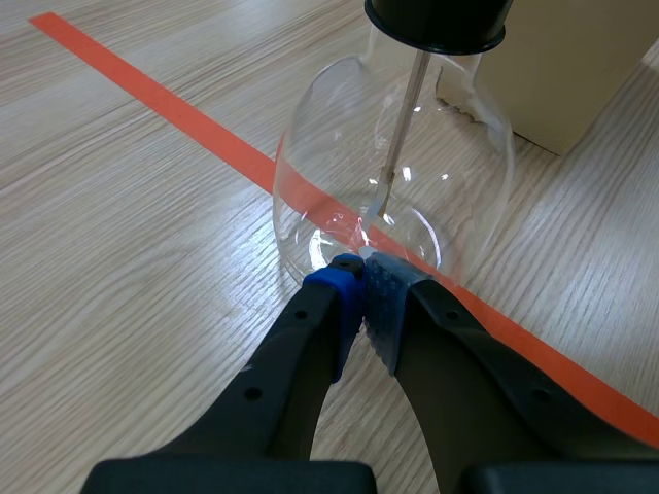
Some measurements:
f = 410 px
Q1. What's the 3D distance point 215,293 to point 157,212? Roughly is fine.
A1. 2 inches.

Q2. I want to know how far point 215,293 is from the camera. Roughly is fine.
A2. 7 inches.

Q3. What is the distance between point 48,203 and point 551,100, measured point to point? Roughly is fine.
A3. 11 inches.

